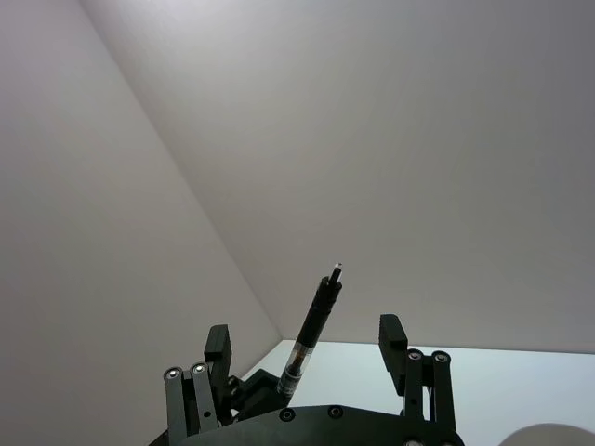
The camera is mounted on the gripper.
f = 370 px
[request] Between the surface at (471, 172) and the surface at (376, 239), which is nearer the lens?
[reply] The surface at (471, 172)
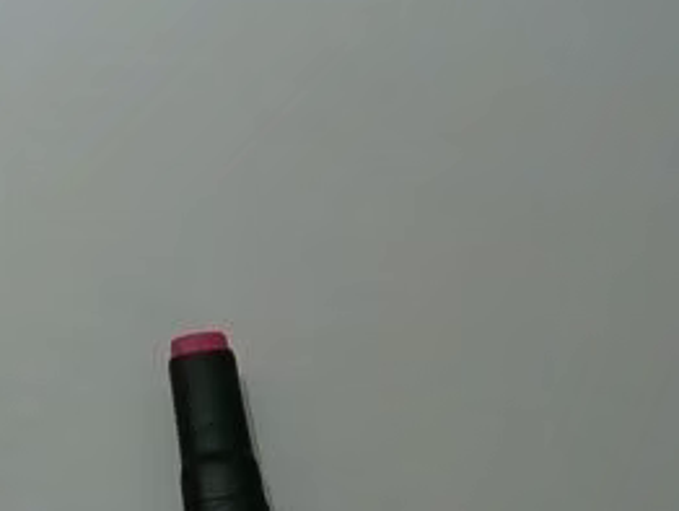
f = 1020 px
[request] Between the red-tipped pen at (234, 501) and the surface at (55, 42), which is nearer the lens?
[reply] The red-tipped pen at (234, 501)
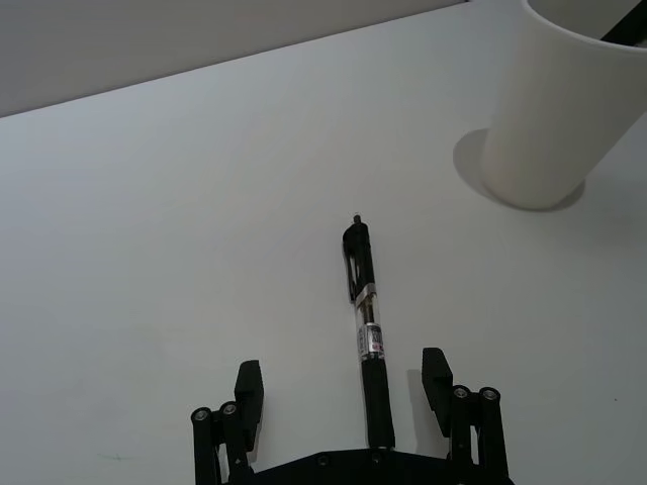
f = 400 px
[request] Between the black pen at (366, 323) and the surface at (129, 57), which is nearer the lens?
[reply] The black pen at (366, 323)
